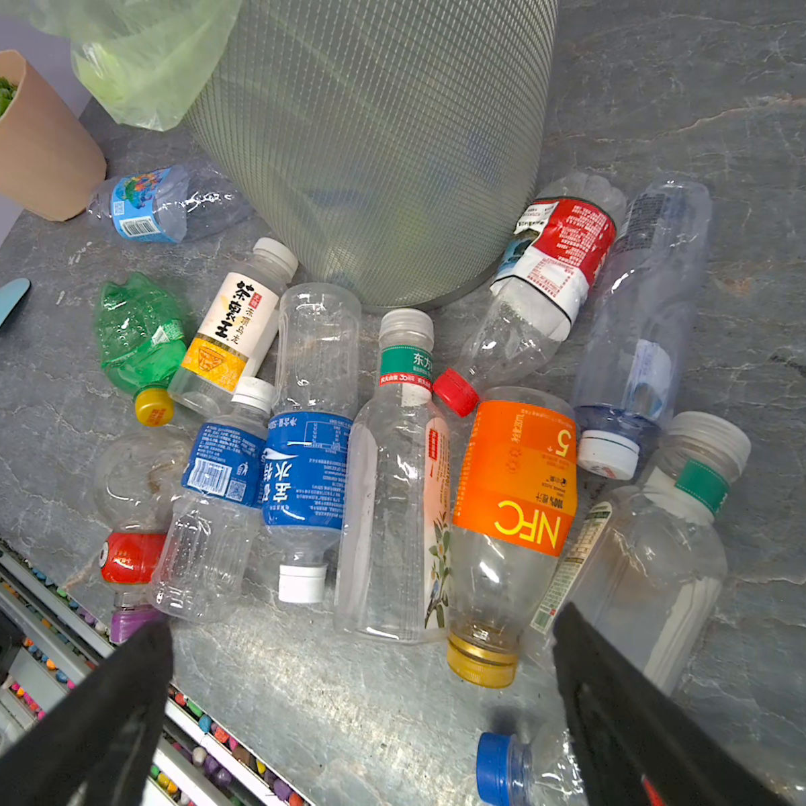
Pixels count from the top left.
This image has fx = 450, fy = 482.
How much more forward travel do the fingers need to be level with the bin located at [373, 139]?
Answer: 180 millimetres
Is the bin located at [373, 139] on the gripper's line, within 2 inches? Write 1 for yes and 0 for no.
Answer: 0
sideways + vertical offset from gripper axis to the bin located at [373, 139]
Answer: 8 millimetres right and 90 millimetres up
